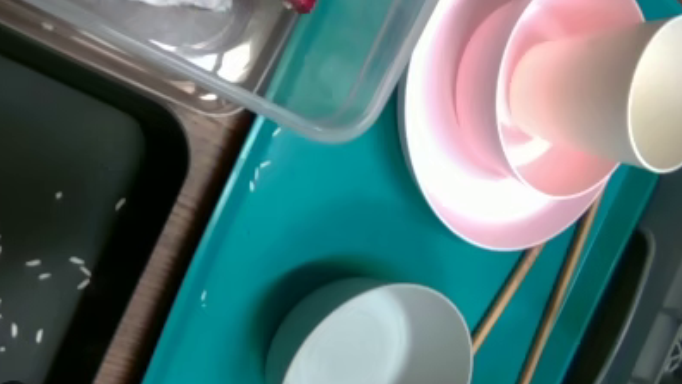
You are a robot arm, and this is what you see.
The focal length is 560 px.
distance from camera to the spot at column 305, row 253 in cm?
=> That's 30.6cm.
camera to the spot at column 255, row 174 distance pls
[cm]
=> Somewhere near 28.2cm.
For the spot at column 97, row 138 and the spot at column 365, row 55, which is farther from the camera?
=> The spot at column 97, row 138.
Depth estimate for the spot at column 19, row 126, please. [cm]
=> The camera is 22.7cm from the spot at column 19, row 126.
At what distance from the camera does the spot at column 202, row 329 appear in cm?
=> Maybe 28.5cm.
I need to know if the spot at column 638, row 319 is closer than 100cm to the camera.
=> Yes
